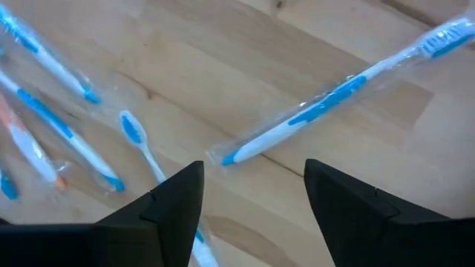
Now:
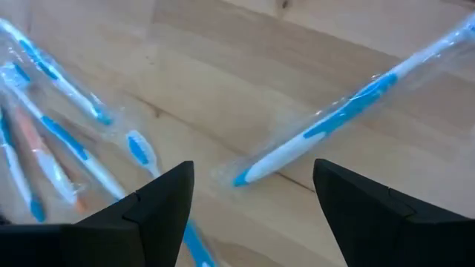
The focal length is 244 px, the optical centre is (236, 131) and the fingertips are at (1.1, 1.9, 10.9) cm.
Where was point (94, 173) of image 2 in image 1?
[80, 151]
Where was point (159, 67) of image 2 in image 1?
[155, 50]
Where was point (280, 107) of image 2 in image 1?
[269, 96]
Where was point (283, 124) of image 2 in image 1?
[270, 111]
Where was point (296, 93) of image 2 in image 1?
[283, 85]
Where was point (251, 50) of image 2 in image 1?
[246, 43]
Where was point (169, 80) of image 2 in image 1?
[164, 63]
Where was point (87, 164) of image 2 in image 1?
[72, 142]
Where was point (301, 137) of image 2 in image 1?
[286, 124]
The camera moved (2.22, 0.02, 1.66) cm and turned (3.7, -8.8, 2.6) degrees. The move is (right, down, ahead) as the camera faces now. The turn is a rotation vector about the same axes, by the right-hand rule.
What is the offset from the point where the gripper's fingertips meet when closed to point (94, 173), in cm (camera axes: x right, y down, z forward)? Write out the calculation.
In image 1: (80, 151)
Lens distortion: small
Corrected for the turn = (80, 151) rotated by (-3.7, 8.8, -2.6) degrees = (129, 171)
Disparity in x = 129 − 94 = 35 px
Pixels from centre = 129 − 236 = -107 px
Depth = (focal length × move right − pixels from centre × move ahead) / disparity = (244 × 2.22 − (-107) × 1.66) / 35 = (541.68 − (-177.62)) / 35 = 719.3 / 35 = 20.6 cm
Right of the camera = (x − centre x) × depth / focal length = (94 − 236) × 20.6 / 244 = -12.0 cm
Down from the camera = (y − centre y) × depth / focal length = (173 − 131) × 20.6 / 244 = 3.5 cm
Offset = (right, down, depth) − fingertips = (-12.0, 3.5, 20.6) − (1.1, 1.9, 10.9) = (-13.1, 1.6, 9.7) cm
Between the fingers? no
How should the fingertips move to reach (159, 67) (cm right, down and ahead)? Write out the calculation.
In image 1: (155, 50)
Lens distortion: small
Corrected for the turn = (155, 50) rotated by (-3.7, 8.8, -2.6) degrees = (193, 73)
Disparity in x = 193 − 159 = 34 px
Pixels from centre = 193 − 236 = -43 px
Depth = (focal length × move right − pixels from centre × move ahead) / disparity = (244 × 2.22 − (-43) × 1.66) / 34 = (541.68 − (-71.38)) / 34 = 613.06 / 34 = 18.0 cm
Right of the camera = (x − centre x) × depth / focal length = (159 − 236) × 18.0 / 244 = -5.7 cm
Down from the camera = (y − centre y) × depth / focal length = (67 − 131) × 18.0 / 244 = -4.7 cm
Offset = (right, down, depth) − fingertips = (-5.7, -4.7, 18.0) − (1.1, 1.9, 10.9) = (-6.8, -6.6, 7.1) cm
Between the fingers? no
